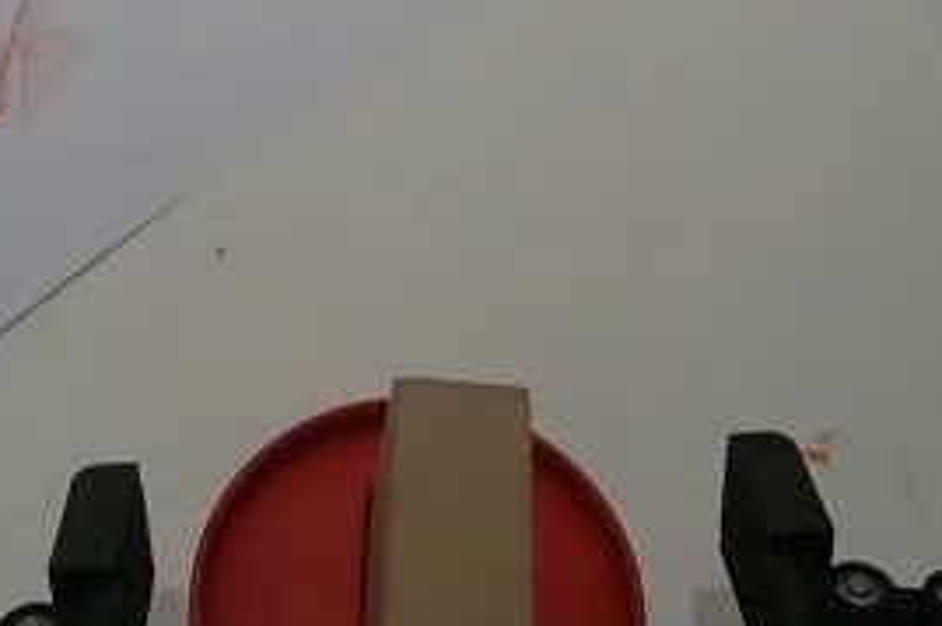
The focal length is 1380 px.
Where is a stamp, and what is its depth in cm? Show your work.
Location: (456, 568)
Edge pixels: (372, 577), (530, 577)
Size in the image = 530 − 372 = 158 px
Actual size ≈ 1.9 cm
Distance from the camera = focal length × actual size ÷ size in the image = 1380 × 1.9 ÷ 158 = 16.6 cm
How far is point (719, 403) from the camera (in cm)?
23.6
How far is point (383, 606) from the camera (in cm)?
16.1
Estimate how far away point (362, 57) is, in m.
0.284
